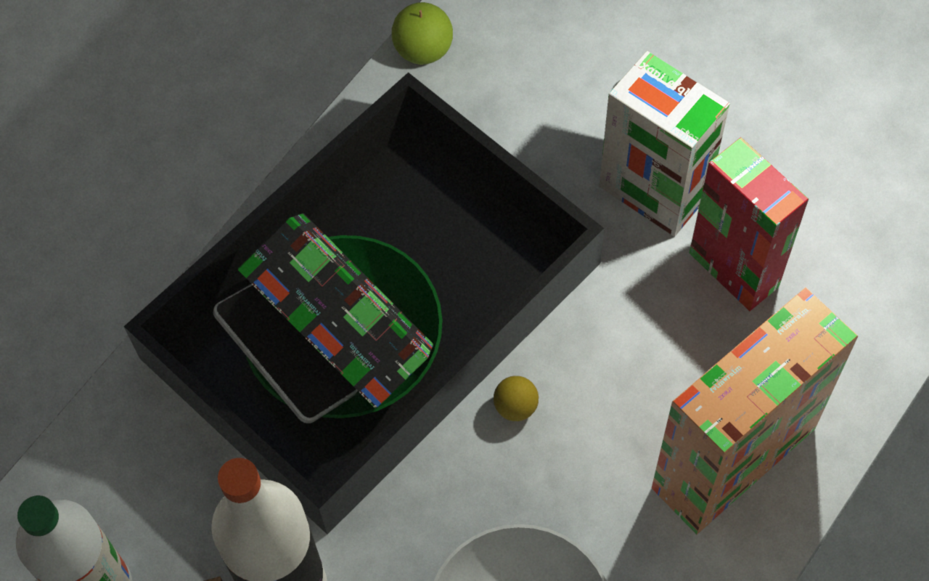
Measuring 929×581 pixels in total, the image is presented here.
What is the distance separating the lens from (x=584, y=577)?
1.49 meters

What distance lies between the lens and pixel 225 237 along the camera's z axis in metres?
1.59

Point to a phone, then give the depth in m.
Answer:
(283,355), 1.542 m

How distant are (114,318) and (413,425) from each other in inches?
48.24

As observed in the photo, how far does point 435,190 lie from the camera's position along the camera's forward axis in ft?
5.54

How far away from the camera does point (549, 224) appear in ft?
5.40

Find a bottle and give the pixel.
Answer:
(65, 543)

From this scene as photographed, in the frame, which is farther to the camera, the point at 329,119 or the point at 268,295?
the point at 329,119

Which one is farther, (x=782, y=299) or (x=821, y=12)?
(x=821, y=12)

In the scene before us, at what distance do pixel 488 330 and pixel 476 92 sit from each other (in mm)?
316

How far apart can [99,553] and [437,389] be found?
33.2cm

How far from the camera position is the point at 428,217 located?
167.6 centimetres

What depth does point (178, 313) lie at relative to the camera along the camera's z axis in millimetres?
1595

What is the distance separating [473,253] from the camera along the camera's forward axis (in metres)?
1.66

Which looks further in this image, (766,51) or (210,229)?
(210,229)

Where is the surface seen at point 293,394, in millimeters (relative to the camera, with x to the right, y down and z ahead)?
(-156, 95, 1524)

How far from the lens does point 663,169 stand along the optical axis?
5.162ft

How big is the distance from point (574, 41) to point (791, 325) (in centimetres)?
50.8

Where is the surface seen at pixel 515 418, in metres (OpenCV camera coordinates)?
(0.048, 0.120, 1.558)
